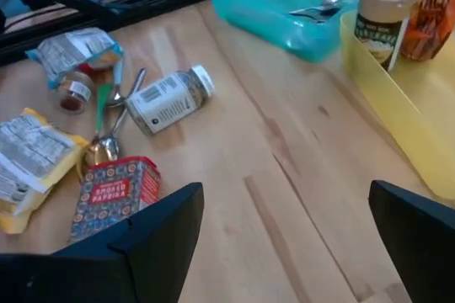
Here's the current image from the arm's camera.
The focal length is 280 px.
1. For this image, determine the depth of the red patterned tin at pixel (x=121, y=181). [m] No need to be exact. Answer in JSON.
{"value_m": 0.27}
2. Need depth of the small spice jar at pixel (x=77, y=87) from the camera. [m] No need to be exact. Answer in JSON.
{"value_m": 0.37}
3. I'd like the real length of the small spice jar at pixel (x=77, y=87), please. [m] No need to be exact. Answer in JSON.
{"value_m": 0.06}
